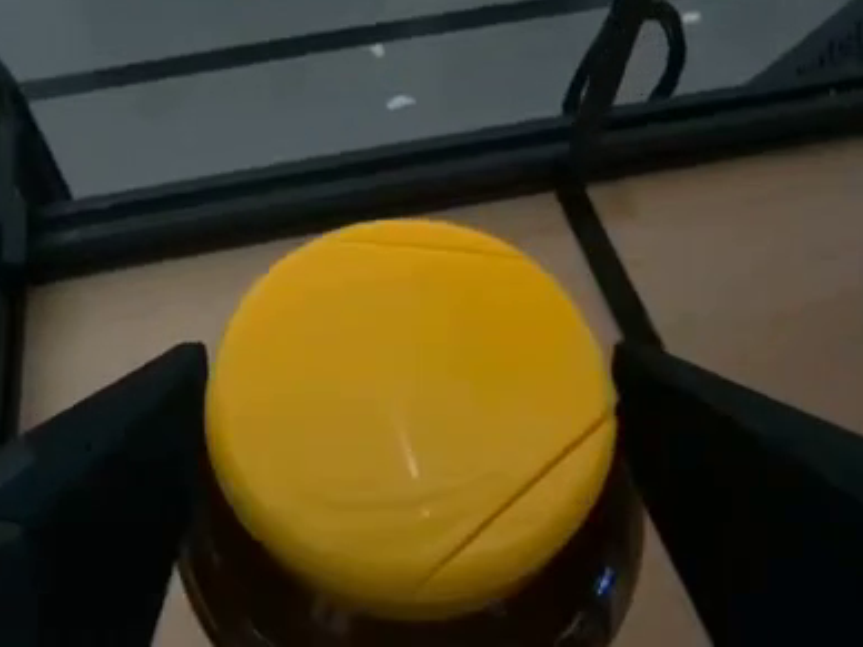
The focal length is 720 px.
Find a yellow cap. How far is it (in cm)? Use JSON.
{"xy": [412, 425], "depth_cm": 8.2}
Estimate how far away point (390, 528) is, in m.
0.076
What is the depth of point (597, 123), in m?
0.254
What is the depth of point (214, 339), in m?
0.242
